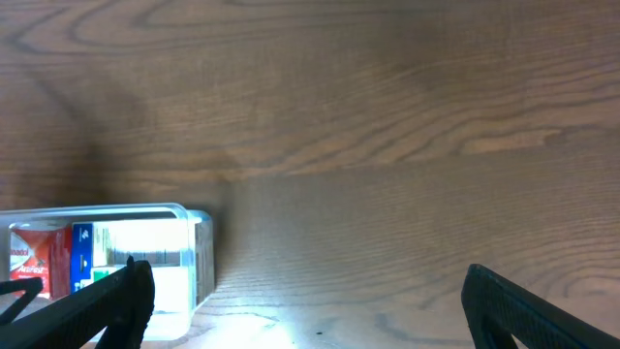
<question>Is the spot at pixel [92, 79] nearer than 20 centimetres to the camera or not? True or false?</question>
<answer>false</answer>
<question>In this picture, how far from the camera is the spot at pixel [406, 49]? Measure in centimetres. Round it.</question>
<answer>40 centimetres</answer>
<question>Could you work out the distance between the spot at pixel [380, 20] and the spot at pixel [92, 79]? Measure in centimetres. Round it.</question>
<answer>41 centimetres</answer>
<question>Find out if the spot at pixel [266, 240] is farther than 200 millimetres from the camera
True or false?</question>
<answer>true</answer>
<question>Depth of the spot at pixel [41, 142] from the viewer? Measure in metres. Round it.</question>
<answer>0.45 metres</answer>
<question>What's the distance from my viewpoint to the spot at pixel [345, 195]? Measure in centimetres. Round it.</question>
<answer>39 centimetres</answer>
